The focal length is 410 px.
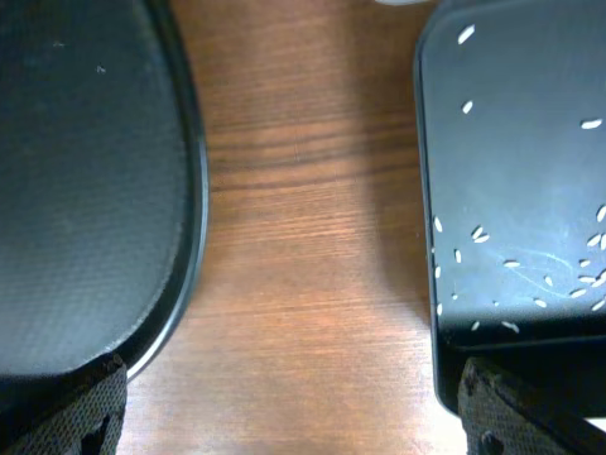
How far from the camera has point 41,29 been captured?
16.9cm

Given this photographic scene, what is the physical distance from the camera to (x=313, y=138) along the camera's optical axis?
0.608ft

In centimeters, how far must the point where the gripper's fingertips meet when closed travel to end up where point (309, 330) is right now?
14.0

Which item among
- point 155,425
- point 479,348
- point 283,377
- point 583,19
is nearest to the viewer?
point 583,19

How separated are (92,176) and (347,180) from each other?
12.4cm

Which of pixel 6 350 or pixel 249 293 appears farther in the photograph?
pixel 6 350

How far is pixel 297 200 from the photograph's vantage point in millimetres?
199

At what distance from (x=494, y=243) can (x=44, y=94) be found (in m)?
0.22

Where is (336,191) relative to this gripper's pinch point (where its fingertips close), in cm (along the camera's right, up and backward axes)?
(1.9, 5.2, -10.1)

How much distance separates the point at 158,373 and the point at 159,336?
4.9 cm

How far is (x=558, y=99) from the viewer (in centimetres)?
16.8

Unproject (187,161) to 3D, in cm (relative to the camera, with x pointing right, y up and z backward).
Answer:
(-5.4, 3.1, -18.9)

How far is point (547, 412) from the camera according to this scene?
0.221 ft

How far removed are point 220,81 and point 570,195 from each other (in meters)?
0.16

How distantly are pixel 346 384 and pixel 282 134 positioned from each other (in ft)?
0.51

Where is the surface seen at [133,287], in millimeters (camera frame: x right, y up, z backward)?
(-95, -33, -225)

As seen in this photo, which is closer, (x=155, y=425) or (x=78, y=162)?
(x=78, y=162)

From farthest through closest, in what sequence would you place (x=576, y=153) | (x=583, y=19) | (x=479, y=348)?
(x=479, y=348)
(x=576, y=153)
(x=583, y=19)

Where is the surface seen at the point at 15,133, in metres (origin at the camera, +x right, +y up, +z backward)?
(-0.138, 0.045, -0.191)

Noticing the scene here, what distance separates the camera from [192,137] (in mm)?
180

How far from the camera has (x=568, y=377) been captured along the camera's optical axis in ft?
0.67

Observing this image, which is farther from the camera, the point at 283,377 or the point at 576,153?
the point at 283,377

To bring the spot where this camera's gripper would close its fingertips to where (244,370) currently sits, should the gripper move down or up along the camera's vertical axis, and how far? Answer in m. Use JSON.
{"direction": "down", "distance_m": 0.054}

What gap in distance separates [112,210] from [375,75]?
14.2cm

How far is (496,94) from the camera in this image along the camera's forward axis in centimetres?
16.9

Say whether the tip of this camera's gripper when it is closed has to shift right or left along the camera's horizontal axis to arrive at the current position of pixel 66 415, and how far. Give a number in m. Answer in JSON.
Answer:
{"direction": "left", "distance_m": 0.038}

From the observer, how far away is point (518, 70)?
6.46 inches
